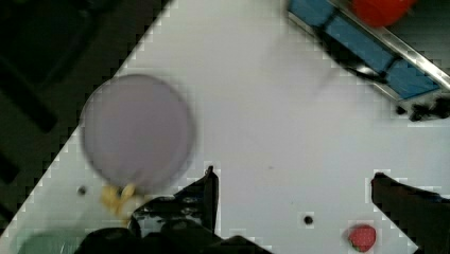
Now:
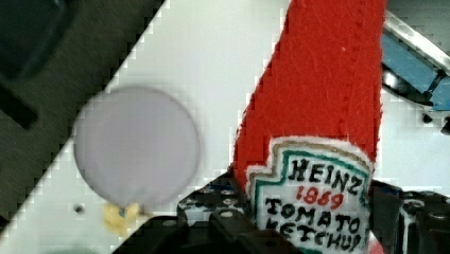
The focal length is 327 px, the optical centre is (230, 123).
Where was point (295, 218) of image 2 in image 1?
out of view
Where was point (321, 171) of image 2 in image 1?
out of view
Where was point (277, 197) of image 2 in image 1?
out of view
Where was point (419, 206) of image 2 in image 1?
on the gripper
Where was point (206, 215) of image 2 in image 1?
moved
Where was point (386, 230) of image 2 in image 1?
on the gripper
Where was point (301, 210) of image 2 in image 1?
out of view
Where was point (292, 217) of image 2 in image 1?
out of view
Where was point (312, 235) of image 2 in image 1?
out of view
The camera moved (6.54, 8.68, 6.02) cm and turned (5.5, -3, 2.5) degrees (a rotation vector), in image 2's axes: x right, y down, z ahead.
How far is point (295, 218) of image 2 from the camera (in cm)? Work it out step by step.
In image 1: out of view, so can't triangulate
Depth ≈ 12.9 cm
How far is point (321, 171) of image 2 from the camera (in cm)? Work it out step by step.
In image 1: out of view, so can't triangulate
Depth ≈ 12.8 cm
